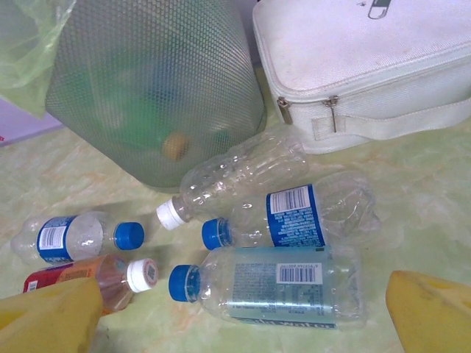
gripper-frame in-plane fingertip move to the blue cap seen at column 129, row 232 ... left by 11.7 cm; down by 10.9 cm
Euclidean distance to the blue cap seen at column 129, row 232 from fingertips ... 24.3 cm
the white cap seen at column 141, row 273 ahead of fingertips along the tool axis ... 13.6 cm
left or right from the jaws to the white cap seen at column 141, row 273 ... left
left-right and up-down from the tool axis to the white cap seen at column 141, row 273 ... left by 9.2 cm; down by 12.3 cm
